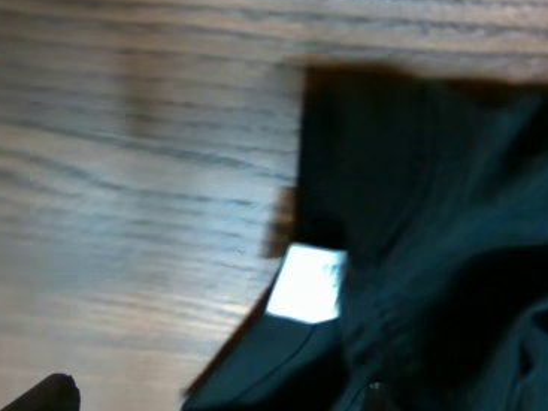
1. Where should a highlight box go to cover the black garment located at x=508, y=209, left or right?
Options: right | left
right
2. If the image centre were the origin and the x-axis pointed right, would the black garment located at x=508, y=209's x value be negative or positive?
Options: negative | positive
positive
